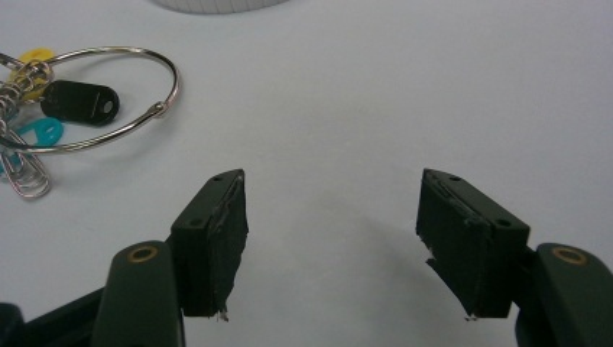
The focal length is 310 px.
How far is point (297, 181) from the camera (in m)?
0.138
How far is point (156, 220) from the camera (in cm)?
13.3
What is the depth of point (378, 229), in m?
0.124
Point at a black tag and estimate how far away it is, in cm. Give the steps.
Position in the image: (80, 103)
Endpoints: (77, 122), (82, 84)
Span in the image = √((82 − 77)² + (122 − 84)²) = 38 px
True span ≈ 2.1 cm
Depth = focal length × true span / span in the image = 310 × 2.1 / 38 = 17.1 cm
